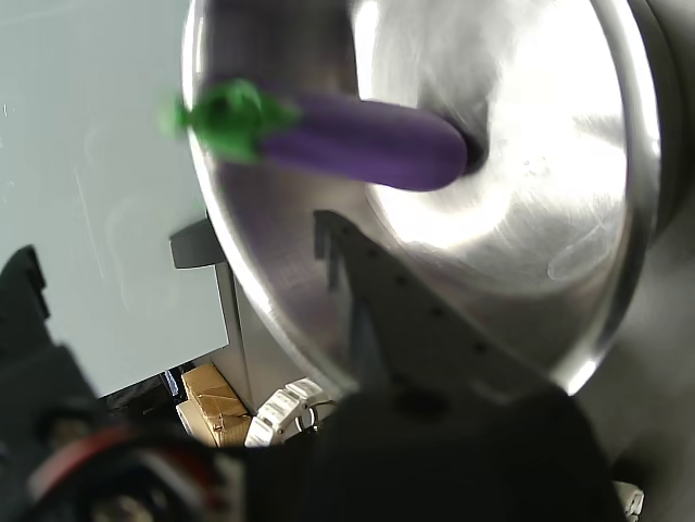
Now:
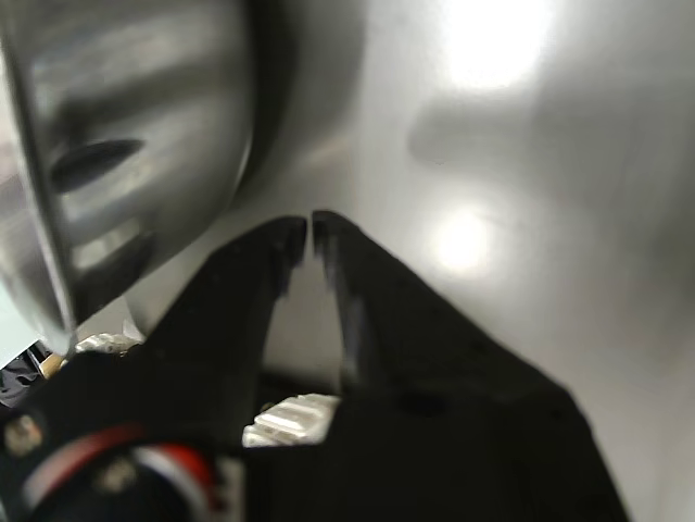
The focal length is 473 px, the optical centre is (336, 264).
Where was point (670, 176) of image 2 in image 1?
out of view
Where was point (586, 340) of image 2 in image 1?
out of view
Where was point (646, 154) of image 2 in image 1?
out of view
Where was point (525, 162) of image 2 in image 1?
out of view
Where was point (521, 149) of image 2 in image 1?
out of view
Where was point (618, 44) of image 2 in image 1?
out of view
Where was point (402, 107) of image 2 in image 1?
out of view
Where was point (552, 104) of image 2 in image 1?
out of view
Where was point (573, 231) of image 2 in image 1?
out of view
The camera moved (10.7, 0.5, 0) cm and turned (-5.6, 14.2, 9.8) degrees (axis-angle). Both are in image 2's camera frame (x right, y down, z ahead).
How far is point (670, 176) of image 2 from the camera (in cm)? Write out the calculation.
In image 1: out of view, so can't triangulate
Estimated depth ≈ 9.8 cm
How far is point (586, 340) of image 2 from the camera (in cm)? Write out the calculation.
In image 1: out of view, so can't triangulate
Estimated depth ≈ 14.1 cm
